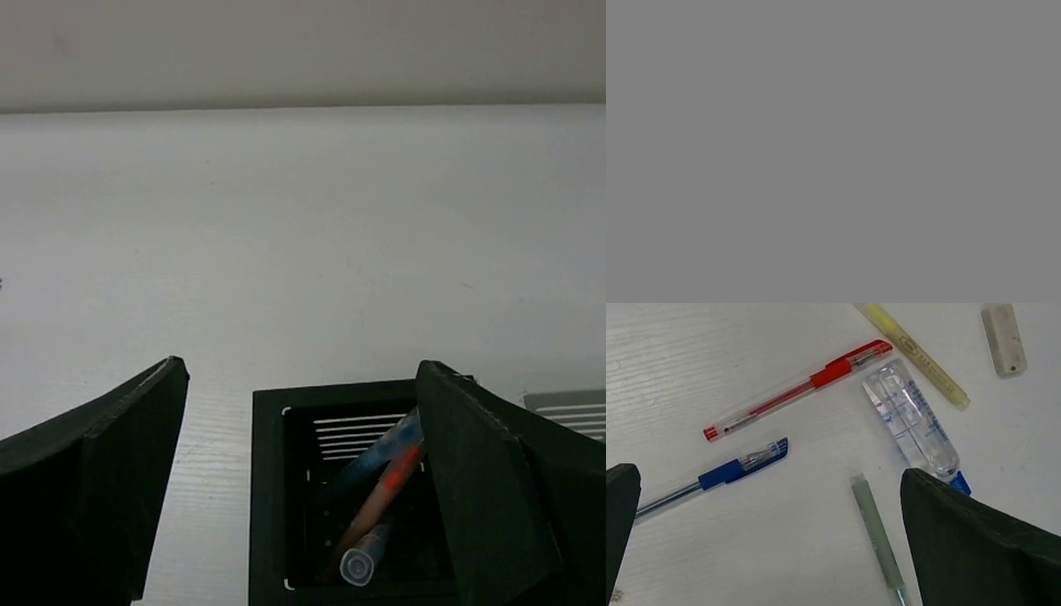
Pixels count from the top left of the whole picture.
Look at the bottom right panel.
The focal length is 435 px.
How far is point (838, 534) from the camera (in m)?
0.300
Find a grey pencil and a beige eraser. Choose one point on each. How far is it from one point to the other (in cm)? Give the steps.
Grey pencil: at (882, 546), depth ≈ 29.8 cm
Beige eraser: at (1003, 338), depth ≈ 32.9 cm
Gap in the image plane ≈ 18.1 cm
Depth gap = 32.9 - 29.8 = 3.1 cm
Total distance = sqrt(gap in the image plane^2 + depth gap^2) = sqrt(18.1^2 + 3.1^2) = 18.4 cm
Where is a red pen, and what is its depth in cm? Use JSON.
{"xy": [798, 388], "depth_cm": 30.2}
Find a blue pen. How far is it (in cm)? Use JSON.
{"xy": [727, 474], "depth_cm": 28.8}
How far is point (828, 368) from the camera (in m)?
0.307
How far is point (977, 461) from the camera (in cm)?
32.3
